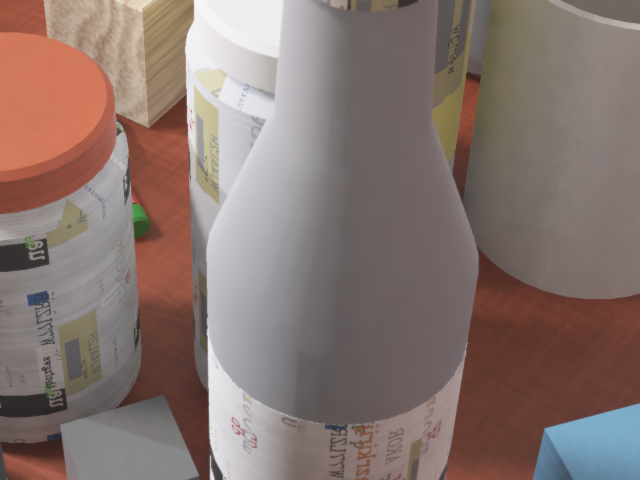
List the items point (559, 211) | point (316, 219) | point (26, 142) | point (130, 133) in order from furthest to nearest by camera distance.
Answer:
point (130, 133) → point (559, 211) → point (26, 142) → point (316, 219)

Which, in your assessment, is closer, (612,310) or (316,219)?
(316,219)

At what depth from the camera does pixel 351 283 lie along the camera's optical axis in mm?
306

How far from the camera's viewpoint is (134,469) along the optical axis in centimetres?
42.2

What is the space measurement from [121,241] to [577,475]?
14.2 cm

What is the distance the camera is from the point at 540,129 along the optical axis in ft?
1.565

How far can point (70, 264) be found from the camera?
413 mm

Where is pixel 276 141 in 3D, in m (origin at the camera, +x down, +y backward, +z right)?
(-0.020, -0.303, -0.009)

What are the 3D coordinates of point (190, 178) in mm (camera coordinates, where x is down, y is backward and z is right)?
(-17, -426, -36)

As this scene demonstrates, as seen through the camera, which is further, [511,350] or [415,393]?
[511,350]

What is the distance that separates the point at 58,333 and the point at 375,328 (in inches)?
5.70

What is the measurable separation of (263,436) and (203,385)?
146mm

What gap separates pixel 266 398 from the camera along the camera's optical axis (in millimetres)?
330

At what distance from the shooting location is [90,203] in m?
0.407

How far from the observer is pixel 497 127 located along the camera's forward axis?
0.495 meters

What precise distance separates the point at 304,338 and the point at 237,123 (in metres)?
0.089

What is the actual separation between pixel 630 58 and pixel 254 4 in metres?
0.126

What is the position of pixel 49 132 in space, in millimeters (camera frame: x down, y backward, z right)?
(-28, -398, -71)

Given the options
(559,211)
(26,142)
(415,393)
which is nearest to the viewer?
(415,393)

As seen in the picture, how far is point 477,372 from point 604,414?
0.242ft

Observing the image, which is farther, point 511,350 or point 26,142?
point 511,350

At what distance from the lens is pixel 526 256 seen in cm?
51.4

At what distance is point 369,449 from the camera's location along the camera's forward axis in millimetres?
337
